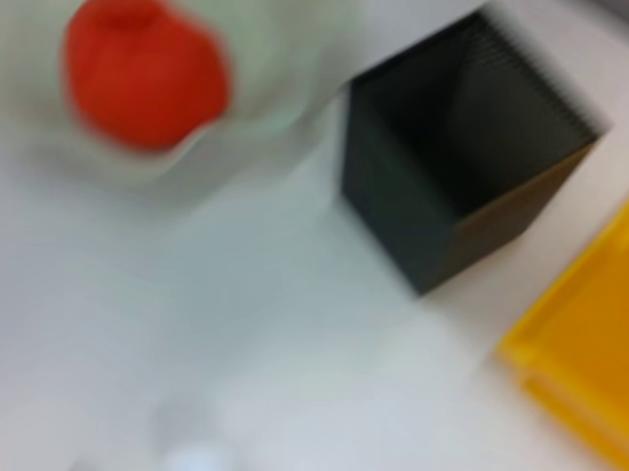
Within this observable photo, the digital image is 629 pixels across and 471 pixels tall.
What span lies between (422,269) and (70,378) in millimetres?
176

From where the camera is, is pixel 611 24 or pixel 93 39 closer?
pixel 93 39

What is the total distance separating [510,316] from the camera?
1.151ft

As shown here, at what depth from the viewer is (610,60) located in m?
0.413

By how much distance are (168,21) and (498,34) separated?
15.8 cm

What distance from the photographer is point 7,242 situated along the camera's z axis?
0.361 m

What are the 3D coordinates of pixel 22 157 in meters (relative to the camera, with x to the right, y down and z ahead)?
(-0.160, -0.043, 0.381)

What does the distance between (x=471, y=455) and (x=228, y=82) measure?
0.226m

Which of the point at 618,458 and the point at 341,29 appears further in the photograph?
the point at 341,29

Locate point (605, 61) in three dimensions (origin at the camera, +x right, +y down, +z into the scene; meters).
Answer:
(0.171, -0.102, 0.412)

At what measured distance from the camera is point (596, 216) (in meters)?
0.373

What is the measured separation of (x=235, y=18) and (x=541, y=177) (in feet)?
0.737

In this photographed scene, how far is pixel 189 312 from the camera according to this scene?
0.347 metres

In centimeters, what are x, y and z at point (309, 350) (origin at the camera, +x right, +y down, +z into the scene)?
(-0.3, 5.7, 34.1)

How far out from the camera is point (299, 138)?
0.387m

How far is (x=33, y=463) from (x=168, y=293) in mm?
98

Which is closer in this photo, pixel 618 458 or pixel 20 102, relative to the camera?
pixel 618 458

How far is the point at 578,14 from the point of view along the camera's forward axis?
42.8cm

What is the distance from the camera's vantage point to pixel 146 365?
0.337 metres

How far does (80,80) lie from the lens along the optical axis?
334 mm

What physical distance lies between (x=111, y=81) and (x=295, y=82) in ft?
0.297

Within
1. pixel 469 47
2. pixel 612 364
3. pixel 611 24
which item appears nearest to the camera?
pixel 469 47

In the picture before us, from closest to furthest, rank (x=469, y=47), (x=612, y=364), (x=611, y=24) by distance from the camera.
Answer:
1. (x=469, y=47)
2. (x=612, y=364)
3. (x=611, y=24)
